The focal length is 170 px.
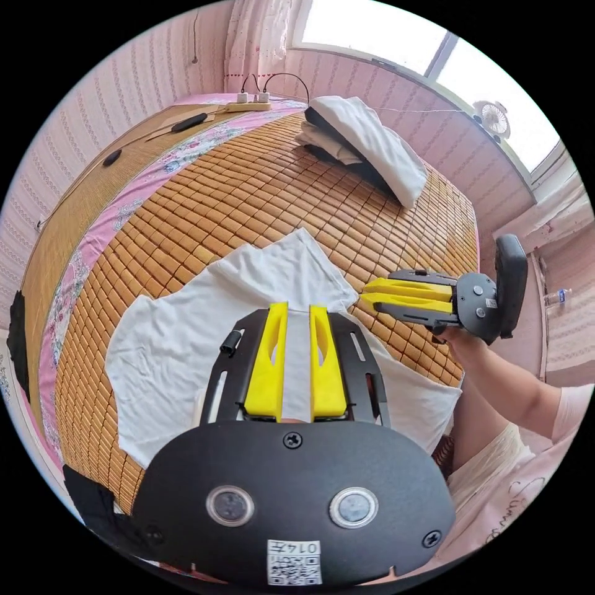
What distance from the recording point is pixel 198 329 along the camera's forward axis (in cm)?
22.8

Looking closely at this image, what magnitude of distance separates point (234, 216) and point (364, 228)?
25.1cm

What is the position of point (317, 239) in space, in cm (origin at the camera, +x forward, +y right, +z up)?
(29.4, 3.1, 11.3)

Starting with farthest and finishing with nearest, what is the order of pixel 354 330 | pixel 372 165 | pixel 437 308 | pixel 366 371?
pixel 372 165 > pixel 437 308 > pixel 354 330 > pixel 366 371

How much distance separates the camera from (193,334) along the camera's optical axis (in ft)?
0.737

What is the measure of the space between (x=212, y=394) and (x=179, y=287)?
0.798 ft

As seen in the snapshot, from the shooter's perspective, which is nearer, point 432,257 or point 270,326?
point 270,326

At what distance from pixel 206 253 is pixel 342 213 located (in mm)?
267

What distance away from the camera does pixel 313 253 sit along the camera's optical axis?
0.281 meters

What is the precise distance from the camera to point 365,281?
0.937 feet

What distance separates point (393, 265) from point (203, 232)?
355 millimetres

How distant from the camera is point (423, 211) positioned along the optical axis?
1.206 ft

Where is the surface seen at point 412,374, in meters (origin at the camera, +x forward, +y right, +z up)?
(0.245, 0.190, -0.119)

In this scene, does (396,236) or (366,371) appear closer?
(366,371)

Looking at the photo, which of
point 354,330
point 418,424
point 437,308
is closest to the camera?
point 354,330

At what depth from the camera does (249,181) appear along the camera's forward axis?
1.017 feet

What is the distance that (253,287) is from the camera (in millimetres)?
240

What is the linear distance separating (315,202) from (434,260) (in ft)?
0.987

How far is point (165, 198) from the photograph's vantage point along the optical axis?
27.8 cm

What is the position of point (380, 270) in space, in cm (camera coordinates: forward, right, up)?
(29.5, 14.7, 6.0)

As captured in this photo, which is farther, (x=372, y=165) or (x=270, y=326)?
(x=372, y=165)

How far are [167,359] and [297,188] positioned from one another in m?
0.396

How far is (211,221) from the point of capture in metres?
0.275
